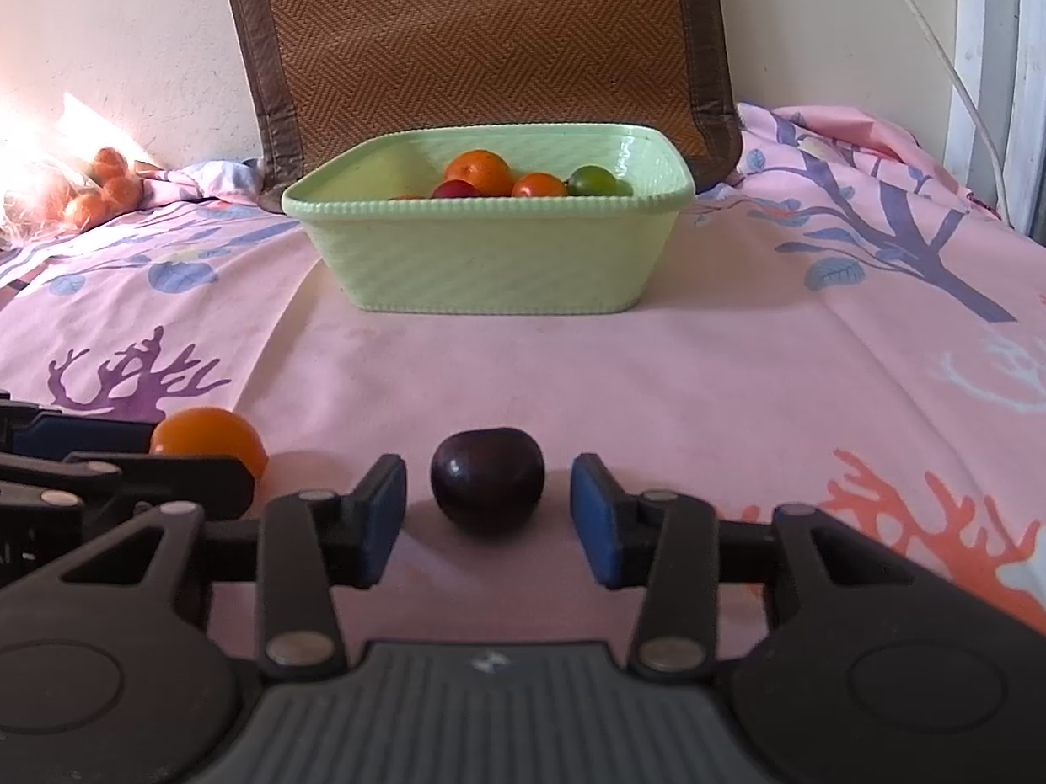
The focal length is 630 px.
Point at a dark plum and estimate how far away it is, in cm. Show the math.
Location: (488, 480)
Endpoints: (430, 482), (544, 482)
Size in the image = 544 − 430 = 114 px
True size ≈ 2.9 cm
Depth = focal length × true size ÷ size in the image = 630 × 2.9 ÷ 114 = 16.0 cm
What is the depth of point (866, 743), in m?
0.04
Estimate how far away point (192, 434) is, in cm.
16.2
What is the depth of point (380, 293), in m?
0.27
